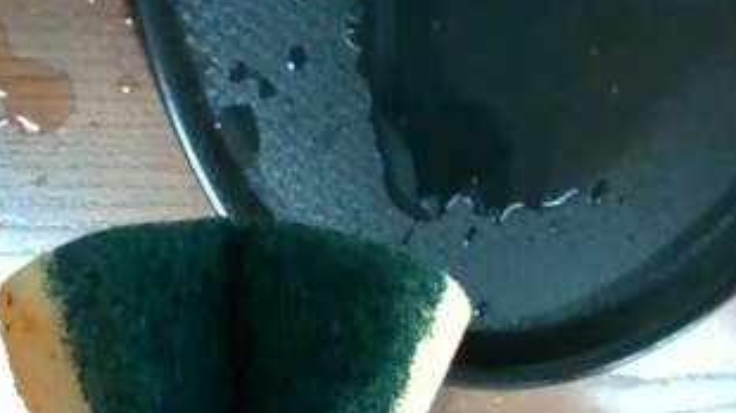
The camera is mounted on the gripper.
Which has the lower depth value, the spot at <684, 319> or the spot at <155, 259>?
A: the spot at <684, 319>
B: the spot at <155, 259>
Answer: B
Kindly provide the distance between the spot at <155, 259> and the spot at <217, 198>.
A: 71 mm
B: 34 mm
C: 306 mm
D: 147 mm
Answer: D
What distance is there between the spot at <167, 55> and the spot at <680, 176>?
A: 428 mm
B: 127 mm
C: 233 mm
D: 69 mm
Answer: C
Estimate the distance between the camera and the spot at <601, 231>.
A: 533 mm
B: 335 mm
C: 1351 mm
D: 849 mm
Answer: B
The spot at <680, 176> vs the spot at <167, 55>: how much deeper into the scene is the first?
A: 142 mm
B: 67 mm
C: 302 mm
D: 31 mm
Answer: A
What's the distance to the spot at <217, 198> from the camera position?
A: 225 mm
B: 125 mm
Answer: A
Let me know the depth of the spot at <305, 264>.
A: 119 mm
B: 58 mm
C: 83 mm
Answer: C
